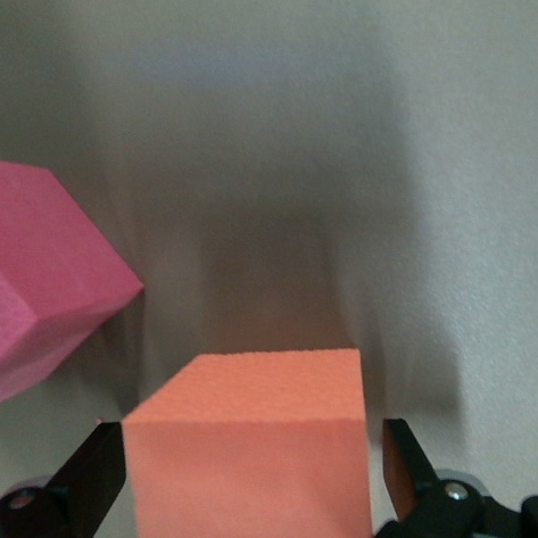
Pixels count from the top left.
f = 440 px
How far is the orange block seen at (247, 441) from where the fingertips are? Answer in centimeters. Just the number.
6.6
